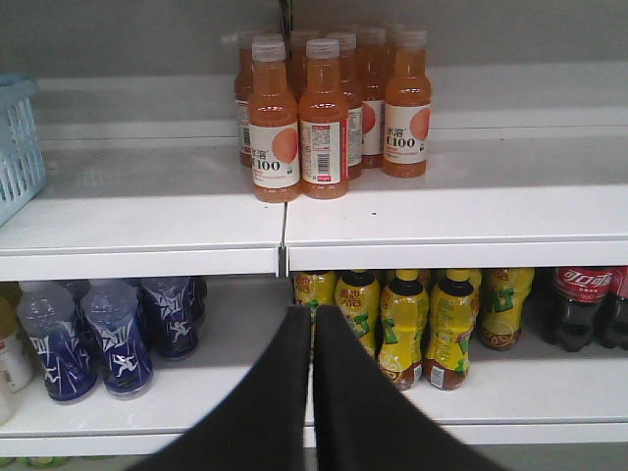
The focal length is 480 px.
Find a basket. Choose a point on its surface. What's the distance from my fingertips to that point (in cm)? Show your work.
Where the fingertips would meet: at (311, 340), depth ≈ 12.0 cm
Basket: at (23, 174), depth ≈ 63.7 cm
Ahead = object depth - fingertip depth = 63.7 - 12.0 = 51.7 cm
Right of the fingertips ≈ -37.5 cm
Down from the fingertips ≈ -8.8 cm
Total distance = sqrt(ahead^2 + right^2 + down^2) = sqrt(51.7^2 + (-37.5)^2 + (-8.8)^2) = 64.5 cm
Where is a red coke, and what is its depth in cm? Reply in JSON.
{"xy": [581, 287], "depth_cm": 73.3}
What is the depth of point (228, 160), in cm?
78.2
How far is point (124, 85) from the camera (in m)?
0.809
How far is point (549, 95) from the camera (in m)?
0.814
